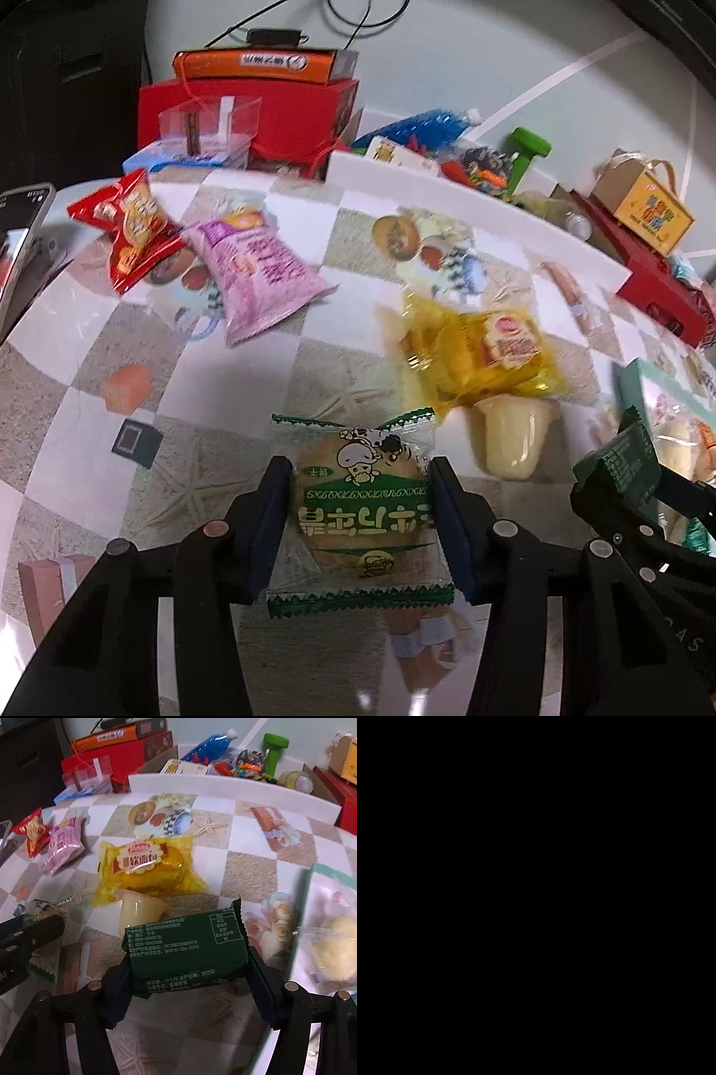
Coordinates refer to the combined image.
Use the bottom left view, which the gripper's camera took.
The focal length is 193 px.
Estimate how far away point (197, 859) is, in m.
0.216
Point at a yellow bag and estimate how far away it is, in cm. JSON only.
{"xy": [150, 868], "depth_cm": 16.2}
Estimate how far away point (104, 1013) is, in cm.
6.3
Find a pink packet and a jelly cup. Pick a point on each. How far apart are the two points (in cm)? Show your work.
Pink packet: at (63, 843), depth ≈ 20.1 cm
Jelly cup: at (137, 911), depth ≈ 14.7 cm
Difference in the image plane ≈ 14.8 cm
Depth difference = 20.1 − 14.7 = 5.4 cm
Total distance = √(difference in the image plane² + depth difference²) = √(14.8² + 5.4²) = 15.8 cm
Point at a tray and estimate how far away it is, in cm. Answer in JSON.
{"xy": [355, 886], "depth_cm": 15.9}
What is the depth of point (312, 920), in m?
0.164
